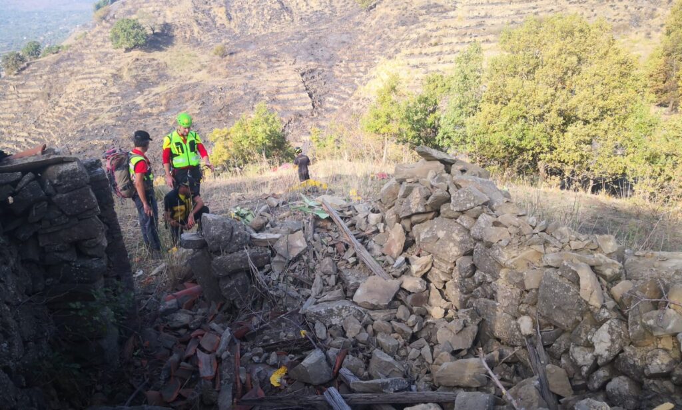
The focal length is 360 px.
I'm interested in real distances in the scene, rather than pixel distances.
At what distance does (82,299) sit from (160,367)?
96cm

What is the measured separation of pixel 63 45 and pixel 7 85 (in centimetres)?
1400

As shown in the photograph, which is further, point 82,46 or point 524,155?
point 82,46

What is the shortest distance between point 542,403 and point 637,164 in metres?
10.7

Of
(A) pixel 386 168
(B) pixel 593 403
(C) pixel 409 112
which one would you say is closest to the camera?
(B) pixel 593 403

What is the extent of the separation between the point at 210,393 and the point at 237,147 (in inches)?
1038

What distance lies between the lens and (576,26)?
12.6 m

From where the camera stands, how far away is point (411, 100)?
1712 centimetres

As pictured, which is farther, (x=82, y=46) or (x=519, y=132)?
(x=82, y=46)

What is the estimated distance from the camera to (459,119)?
14.3m

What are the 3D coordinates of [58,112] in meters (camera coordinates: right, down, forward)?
(-36.21, -11.88, 46.56)

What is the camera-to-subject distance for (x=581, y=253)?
294 cm

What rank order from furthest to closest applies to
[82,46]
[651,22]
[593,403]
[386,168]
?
[82,46] > [651,22] > [386,168] > [593,403]

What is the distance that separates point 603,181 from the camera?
11750mm

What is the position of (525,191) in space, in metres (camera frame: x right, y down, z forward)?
(3.95, -0.30, 7.75)

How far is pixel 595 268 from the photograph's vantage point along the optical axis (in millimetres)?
2770

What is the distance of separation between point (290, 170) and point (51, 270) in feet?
27.8

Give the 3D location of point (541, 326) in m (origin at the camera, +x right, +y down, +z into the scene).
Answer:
(1.60, 0.97, 2.89)

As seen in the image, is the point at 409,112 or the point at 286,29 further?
the point at 286,29

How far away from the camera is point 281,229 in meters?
4.83

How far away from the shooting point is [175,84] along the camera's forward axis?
5069cm

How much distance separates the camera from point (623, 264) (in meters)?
2.87

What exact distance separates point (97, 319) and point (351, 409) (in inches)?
89.4
